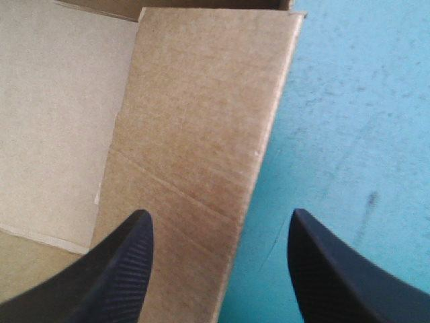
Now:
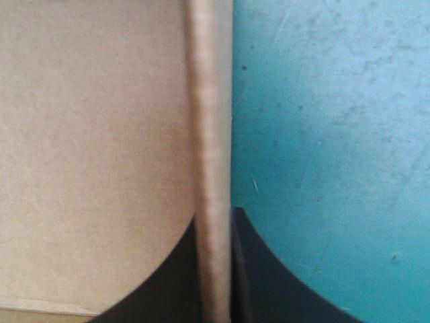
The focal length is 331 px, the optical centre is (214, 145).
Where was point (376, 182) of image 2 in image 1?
[314, 177]
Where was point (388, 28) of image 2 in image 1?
[318, 82]
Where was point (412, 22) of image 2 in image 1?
[332, 79]
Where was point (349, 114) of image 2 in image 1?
[296, 132]
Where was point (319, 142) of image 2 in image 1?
[278, 150]
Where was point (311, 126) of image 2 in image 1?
[273, 139]
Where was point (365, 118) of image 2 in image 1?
[306, 135]
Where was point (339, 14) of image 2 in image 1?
[290, 72]
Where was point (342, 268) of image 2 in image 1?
hidden
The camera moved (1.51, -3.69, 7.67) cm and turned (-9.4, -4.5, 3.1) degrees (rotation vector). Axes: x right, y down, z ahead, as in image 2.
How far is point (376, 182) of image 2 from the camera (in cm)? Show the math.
In image 1: (314, 177)
Lens distortion: small
Corrected for the turn = (314, 177) rotated by (9.4, 4.5, -3.1) degrees = (343, 116)
Parallax in y = 116 - 182 = -66 px
Pixels from centre = 116 - 145 = -29 px
Depth = (focal length * move down - pixels from centre * move ahead) / parallax = (331 * (-3.69) - (-29) * 7.67) / (-66) = (-1221.39 - (-222.43)) / (-66) = -998.96 / (-66) = 15.1 cm
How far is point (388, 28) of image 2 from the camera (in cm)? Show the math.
In image 1: (318, 82)
Lens distortion: small
Corrected for the turn = (318, 82) rotated by (9.4, 4.5, -3.1) degrees = (348, 14)
Parallax in x = 348 - 388 = -40 px
Pixels from centre = 348 - 214 = 134 px
Depth = (focal length * move right - pixels from centre * move ahead) / parallax = (331 * 1.51 - 134 * 7.67) / (-40) = (499.81 - 1027.78) / (-40) = -527.97 / (-40) = 13.2 cm
